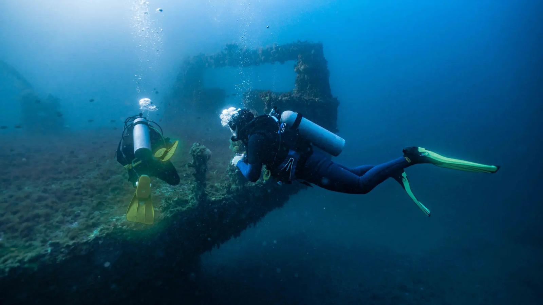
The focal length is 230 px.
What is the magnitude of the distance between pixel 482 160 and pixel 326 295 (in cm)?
5744

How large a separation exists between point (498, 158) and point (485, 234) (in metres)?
34.7

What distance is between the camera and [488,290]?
543 inches

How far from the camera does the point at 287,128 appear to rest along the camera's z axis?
14.6 ft

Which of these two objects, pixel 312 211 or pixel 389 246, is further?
pixel 312 211

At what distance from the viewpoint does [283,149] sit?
14.1 feet

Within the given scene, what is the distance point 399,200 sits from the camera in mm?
29094

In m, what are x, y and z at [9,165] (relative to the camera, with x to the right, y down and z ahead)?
(-13.47, 0.67, 11.66)

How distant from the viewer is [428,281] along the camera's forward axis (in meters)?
13.7

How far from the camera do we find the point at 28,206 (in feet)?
21.4

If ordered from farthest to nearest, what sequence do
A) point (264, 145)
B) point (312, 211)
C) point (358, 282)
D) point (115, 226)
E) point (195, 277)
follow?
point (312, 211) > point (358, 282) > point (195, 277) > point (115, 226) > point (264, 145)

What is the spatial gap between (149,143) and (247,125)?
2120 mm

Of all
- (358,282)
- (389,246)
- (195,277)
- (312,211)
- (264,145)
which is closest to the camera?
(264,145)

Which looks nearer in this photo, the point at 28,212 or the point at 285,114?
the point at 285,114

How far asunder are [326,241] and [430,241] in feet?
39.6

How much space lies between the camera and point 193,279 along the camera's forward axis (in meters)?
8.27

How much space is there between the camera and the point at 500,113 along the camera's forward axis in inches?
2896

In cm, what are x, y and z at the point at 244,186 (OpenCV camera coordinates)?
(-92, 117, 769)

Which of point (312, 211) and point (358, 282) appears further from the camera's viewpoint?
point (312, 211)

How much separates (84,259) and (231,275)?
6.19m

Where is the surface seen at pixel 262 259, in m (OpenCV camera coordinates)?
(-0.48, 5.49, 11.66)

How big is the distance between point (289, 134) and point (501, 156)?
6578 cm

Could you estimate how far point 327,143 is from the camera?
4.70 m
